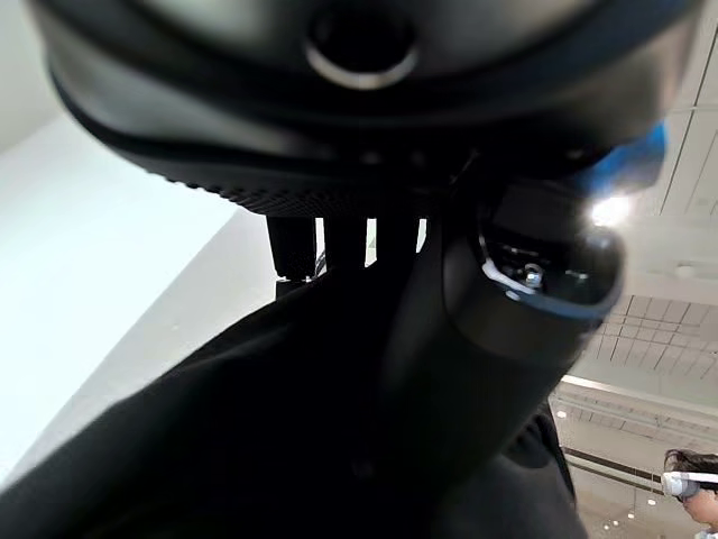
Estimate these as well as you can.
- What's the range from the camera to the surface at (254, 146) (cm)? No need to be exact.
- Roughly 6 cm
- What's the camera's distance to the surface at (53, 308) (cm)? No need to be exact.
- Roughly 22 cm
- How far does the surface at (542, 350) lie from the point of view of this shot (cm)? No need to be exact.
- Roughly 6 cm
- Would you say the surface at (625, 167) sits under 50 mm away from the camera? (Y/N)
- N
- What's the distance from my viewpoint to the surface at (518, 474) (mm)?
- Roughly 87 mm
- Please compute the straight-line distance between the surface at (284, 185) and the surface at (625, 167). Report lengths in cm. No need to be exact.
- Roughly 7 cm
